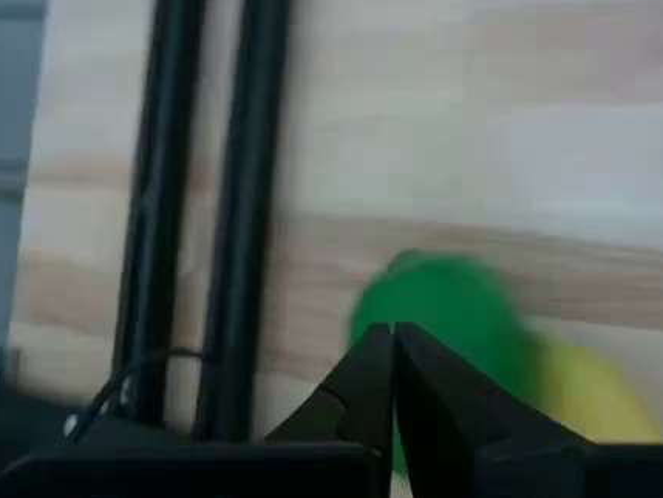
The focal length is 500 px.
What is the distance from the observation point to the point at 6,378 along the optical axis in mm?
306

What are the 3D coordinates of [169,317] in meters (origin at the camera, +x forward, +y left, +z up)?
(0.262, 0.085, -0.036)

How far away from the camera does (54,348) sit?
0.297 metres

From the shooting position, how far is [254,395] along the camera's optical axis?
24.8 centimetres

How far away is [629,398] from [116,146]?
28.3cm

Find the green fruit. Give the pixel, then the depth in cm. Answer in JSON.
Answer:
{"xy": [439, 310], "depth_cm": 16.7}

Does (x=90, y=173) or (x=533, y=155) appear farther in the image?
(x=90, y=173)

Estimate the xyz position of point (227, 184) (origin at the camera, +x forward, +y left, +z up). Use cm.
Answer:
(24.9, 5.1, 3.2)

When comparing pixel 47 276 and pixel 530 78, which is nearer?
pixel 530 78

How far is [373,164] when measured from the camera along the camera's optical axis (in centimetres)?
23.5

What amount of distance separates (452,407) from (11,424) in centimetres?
31.0

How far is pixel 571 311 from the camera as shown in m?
0.198

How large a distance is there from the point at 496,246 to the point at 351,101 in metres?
0.098

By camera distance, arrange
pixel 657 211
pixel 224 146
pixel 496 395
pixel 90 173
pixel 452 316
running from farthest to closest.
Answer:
pixel 90 173
pixel 224 146
pixel 657 211
pixel 452 316
pixel 496 395

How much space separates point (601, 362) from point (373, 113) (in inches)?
5.72

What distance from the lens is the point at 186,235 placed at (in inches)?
10.57

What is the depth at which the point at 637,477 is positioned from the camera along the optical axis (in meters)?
0.035

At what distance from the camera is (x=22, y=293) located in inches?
12.13
